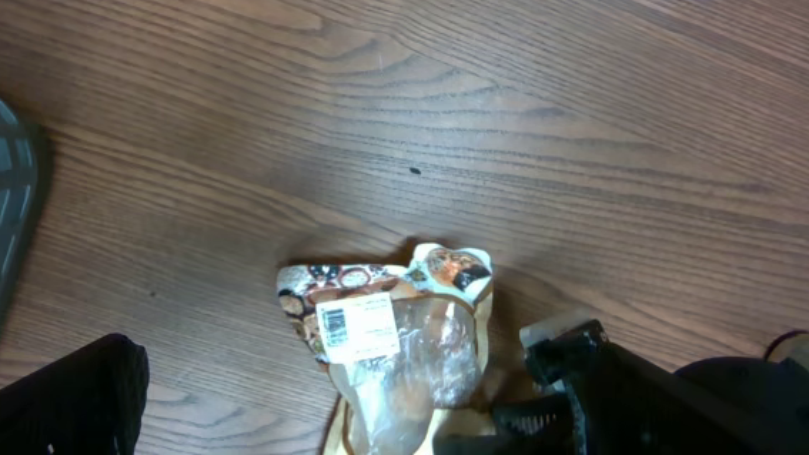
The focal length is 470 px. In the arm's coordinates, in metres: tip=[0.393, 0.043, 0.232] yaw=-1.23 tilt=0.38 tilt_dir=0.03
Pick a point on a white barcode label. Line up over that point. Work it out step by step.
White barcode label: pixel (355, 320)
Where the gripper would land: (322, 214)
Gap right in the image ≈ 0.020 m
Gap up in the image ≈ -0.066 m
Image right, in the arm's axes = (cos(yaw), sin(yaw)) = (cos(-1.23), sin(-1.23)) = (0.334, -0.942)
Image up, in the arm's axes = (-sin(yaw), cos(yaw)) = (0.942, 0.334)
Move = gap right × image right + gap up × image up = 0.020 × (0.334, -0.942) + (-0.066) × (0.942, 0.334) = (-0.055, -0.041) m
New position = tip + move = (0.393, 0.043) + (-0.055, -0.041) = (0.338, 0.002) m
Length of the move = √((-0.055)² + (-0.041)²) = 0.069 m
Lined up before the move (within 0.02 m)? 0.069 ≥ 0.02, so no
